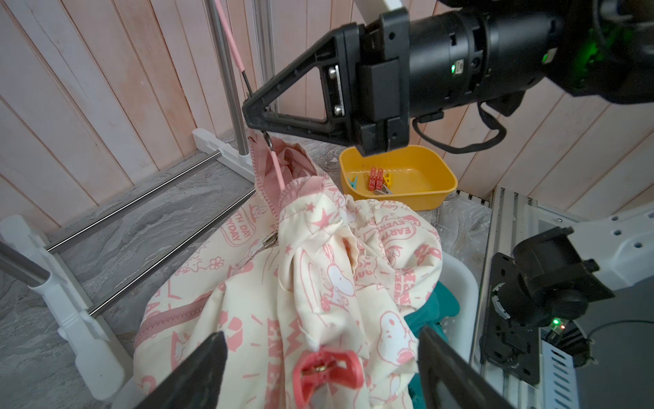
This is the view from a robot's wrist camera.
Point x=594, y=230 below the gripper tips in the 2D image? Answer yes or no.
no
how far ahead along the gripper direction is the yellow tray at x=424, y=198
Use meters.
0.366m
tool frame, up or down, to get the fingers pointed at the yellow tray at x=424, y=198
down
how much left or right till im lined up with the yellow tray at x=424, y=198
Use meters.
right by 0.212m
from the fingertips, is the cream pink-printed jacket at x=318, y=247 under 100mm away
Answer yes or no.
yes
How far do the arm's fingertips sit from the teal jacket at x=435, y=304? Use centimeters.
20.5cm
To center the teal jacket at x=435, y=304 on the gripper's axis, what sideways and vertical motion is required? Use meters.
right by 0.125m, down by 0.113m
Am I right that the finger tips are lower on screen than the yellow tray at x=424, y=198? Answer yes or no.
yes
